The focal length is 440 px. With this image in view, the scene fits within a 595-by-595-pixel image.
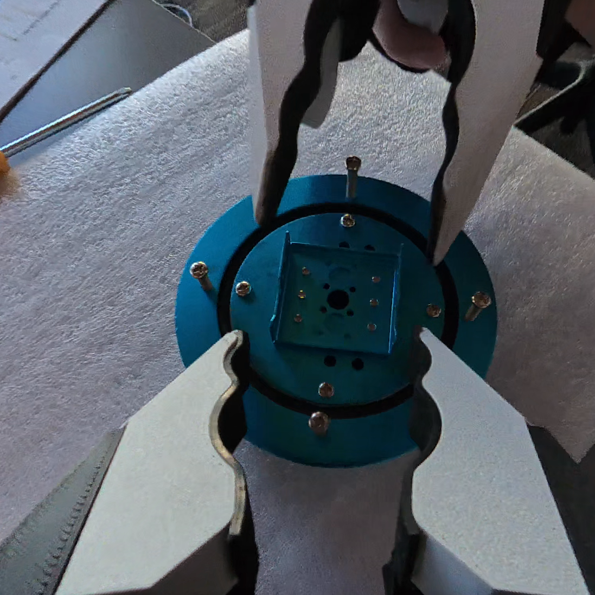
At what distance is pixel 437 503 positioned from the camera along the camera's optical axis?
0.224ft

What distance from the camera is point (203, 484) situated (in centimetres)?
7.6

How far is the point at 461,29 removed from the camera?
5.85 inches

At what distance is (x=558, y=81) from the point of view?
3.470 ft

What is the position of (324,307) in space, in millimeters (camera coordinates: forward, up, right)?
(164, -6, 11)

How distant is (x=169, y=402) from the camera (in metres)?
0.100

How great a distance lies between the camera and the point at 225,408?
98mm

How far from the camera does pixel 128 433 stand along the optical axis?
91 millimetres

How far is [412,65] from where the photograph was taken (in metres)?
0.212

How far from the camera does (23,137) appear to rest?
0.254 m
